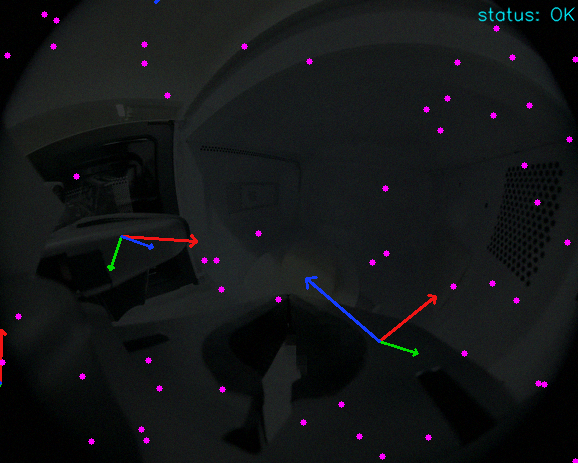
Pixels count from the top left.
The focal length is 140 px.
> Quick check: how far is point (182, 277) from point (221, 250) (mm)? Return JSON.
{"value_mm": 74}
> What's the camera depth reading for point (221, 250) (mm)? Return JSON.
{"value_mm": 205}
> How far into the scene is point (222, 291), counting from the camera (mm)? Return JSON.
{"value_mm": 149}
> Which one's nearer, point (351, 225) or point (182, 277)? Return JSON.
{"value": "point (182, 277)"}
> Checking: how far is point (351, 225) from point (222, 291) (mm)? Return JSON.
{"value_mm": 280}
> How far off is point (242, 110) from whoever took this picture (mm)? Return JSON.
{"value_mm": 69}
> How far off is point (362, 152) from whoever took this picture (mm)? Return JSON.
{"value_mm": 202}
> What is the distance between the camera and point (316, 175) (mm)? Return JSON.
{"value_mm": 313}
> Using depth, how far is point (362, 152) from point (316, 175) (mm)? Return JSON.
{"value_mm": 127}
